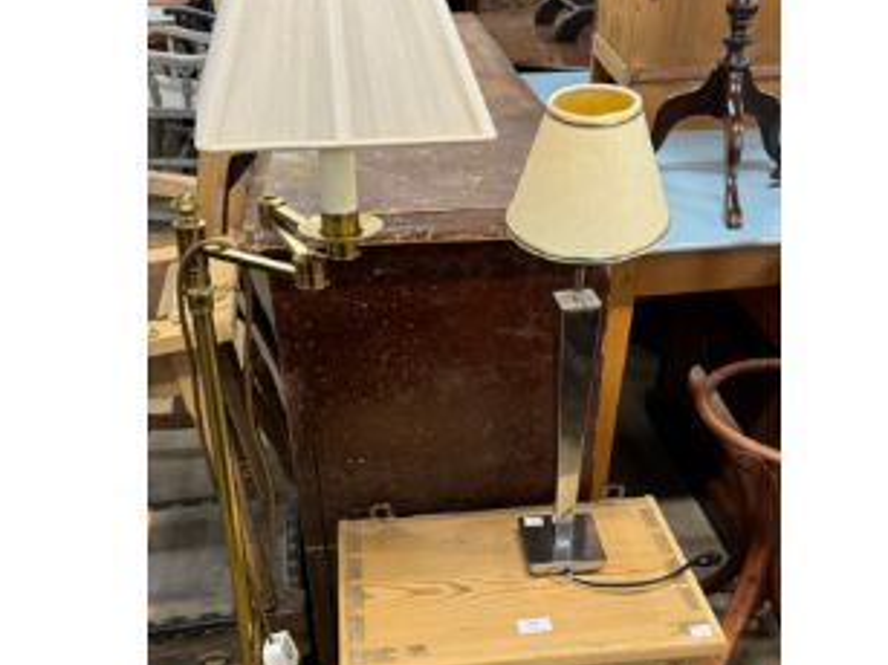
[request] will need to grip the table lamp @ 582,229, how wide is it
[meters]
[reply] approximately 0.158 m
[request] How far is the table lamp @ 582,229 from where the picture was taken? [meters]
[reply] approximately 1.485 m
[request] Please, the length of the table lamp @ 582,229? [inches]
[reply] approximately 20.9 in
